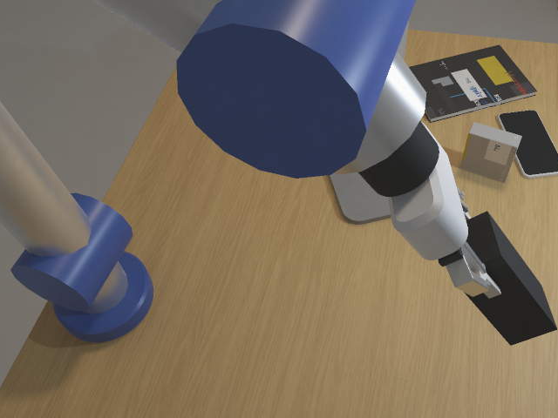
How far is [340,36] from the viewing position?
26.4cm

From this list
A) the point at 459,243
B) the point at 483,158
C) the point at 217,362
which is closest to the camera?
the point at 459,243

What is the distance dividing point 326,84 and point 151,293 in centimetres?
63.0

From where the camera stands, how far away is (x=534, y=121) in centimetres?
97.7

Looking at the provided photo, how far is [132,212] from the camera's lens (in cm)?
94.5

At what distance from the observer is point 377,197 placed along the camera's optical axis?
0.916m

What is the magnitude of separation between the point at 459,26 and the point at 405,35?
1.412m

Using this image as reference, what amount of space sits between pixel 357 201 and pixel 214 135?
0.610m

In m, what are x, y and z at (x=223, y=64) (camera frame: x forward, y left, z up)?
(0.281, 0.027, 0.070)

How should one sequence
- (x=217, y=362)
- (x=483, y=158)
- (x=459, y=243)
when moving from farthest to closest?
(x=483, y=158), (x=217, y=362), (x=459, y=243)

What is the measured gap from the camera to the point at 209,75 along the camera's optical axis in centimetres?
29.0

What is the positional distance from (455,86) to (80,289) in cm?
73.0

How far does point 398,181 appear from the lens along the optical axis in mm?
361

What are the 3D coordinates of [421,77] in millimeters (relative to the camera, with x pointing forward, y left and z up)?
(1062, -265, 244)

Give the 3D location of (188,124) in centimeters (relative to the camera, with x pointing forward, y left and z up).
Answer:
(105.4, 16.4, 15.3)

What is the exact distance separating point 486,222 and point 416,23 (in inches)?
82.92

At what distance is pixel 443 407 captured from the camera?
71.7cm

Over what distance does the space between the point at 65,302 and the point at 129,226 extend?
0.123 meters

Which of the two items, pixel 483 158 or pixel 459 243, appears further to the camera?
pixel 483 158

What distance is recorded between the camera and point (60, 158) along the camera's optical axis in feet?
6.772

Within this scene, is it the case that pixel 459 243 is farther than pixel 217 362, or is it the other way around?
pixel 217 362

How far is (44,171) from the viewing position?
2.068ft
